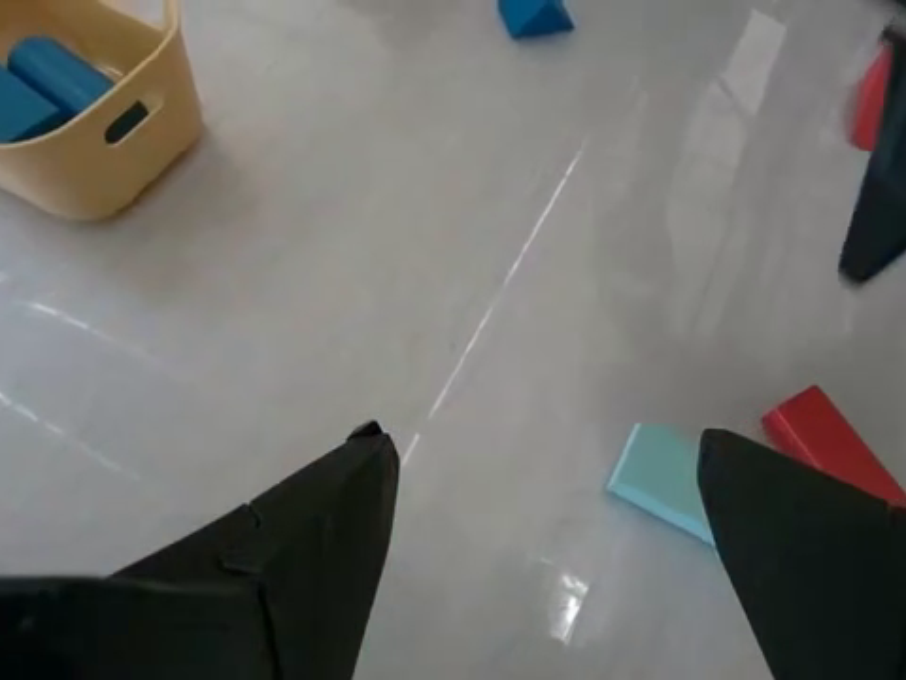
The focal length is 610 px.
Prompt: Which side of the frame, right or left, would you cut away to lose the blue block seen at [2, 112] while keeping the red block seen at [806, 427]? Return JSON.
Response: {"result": "left"}

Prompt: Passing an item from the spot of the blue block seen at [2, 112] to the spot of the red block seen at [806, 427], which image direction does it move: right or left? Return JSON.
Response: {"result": "right"}

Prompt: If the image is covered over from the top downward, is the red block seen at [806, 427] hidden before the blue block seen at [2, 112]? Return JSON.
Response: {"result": "no"}

